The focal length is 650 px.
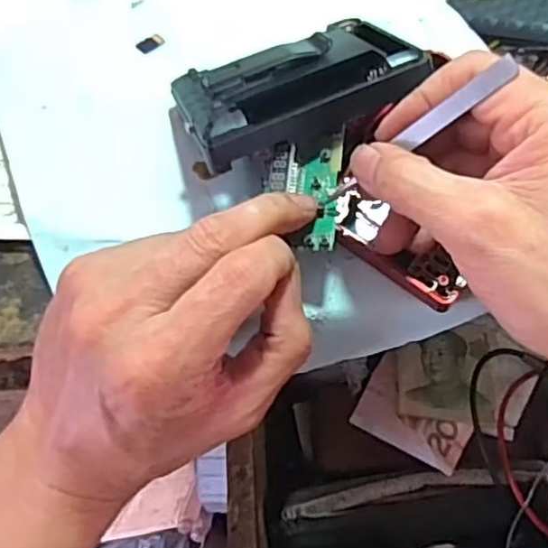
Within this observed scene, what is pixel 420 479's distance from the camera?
37.7 centimetres

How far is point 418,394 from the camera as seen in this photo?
1.317 feet

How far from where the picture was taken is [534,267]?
0.693 feet

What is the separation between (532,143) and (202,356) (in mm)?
137

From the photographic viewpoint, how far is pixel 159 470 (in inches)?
10.81

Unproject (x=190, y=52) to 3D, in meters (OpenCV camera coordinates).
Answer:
(-0.049, -0.132, 0.374)

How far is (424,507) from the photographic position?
16.51 inches

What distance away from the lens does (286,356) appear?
26.4 cm

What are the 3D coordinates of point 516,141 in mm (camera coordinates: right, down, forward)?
(89, -48, 223)

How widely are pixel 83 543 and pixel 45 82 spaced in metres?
0.23

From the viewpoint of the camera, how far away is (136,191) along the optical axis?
32.8cm

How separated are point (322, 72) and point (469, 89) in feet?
0.28

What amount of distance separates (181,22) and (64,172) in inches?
4.74

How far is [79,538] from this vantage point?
28.1cm

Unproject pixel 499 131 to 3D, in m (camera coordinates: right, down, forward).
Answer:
(0.084, -0.053, 0.227)

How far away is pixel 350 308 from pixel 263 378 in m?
0.06

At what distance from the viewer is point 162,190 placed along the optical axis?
327 mm
